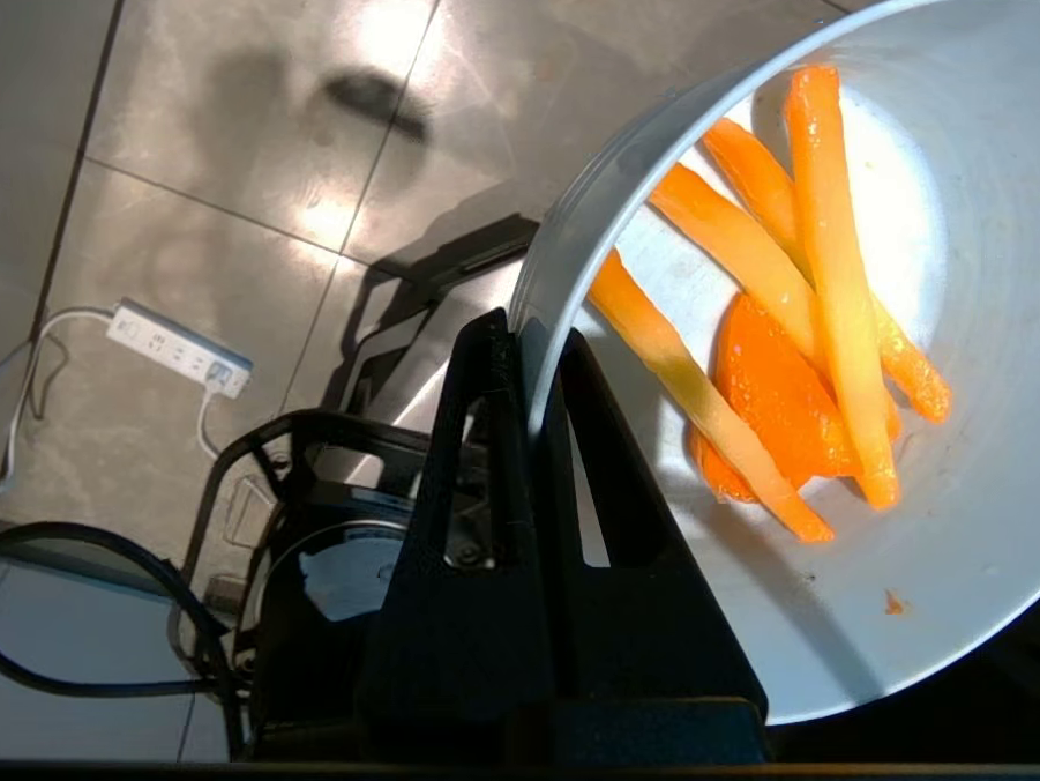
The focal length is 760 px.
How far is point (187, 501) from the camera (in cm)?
125.5
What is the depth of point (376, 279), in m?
1.143
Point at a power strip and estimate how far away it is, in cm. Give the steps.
Pixel: (143, 328)
Endpoints: (113, 315), (246, 383)
Size in pixels = √((246 − 113)² + (383 − 315)²) = 149 px
Actual size ≈ 21.1 cm
Depth = focal length × actual size / size in pixels = 760 × 21.1 / 149 = 107.6 cm
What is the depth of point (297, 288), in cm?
113.2
